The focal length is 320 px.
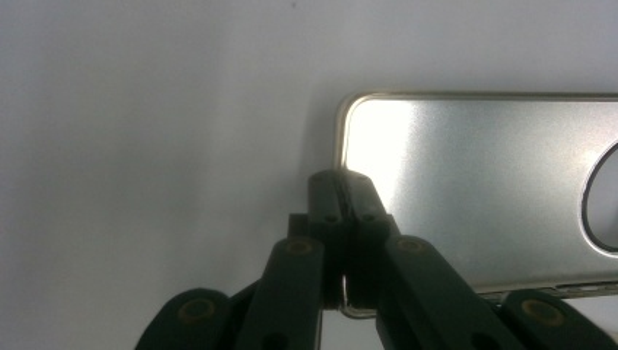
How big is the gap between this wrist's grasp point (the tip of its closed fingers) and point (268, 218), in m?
0.027

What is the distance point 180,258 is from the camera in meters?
0.118

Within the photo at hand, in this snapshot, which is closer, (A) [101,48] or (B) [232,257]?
(A) [101,48]

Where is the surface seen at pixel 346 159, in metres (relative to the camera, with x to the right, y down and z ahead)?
(0.012, -0.005, 0.099)

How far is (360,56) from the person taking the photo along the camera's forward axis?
0.116m

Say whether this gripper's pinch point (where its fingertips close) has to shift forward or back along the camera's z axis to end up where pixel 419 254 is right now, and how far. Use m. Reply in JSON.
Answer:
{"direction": "back", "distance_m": 0.049}

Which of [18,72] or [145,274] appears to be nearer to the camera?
[18,72]

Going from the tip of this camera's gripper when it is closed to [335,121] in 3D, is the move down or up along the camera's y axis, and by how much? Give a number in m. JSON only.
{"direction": "up", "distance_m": 0.025}

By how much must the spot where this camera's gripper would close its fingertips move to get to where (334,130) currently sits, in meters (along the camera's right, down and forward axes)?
(0.001, -0.023, 0.003)

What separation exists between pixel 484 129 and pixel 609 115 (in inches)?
1.99

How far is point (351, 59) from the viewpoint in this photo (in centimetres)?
11.5

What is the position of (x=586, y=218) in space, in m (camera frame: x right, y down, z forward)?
(0.111, 0.017, 0.126)

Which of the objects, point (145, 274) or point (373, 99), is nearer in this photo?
point (373, 99)

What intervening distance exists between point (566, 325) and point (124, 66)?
12.7 centimetres

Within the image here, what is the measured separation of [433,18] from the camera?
0.118 metres

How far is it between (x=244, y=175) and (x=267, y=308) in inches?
2.82

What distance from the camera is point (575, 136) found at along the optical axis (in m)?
0.110

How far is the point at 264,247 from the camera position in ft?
0.405

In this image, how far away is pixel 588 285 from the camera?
0.133 meters

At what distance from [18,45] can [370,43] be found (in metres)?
0.112

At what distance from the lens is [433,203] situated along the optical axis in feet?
0.349

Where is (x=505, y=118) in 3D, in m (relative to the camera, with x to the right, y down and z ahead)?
(0.064, -0.018, 0.102)

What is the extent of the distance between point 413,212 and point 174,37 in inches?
3.84

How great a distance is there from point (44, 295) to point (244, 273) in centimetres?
7.0

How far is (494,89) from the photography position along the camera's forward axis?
129mm
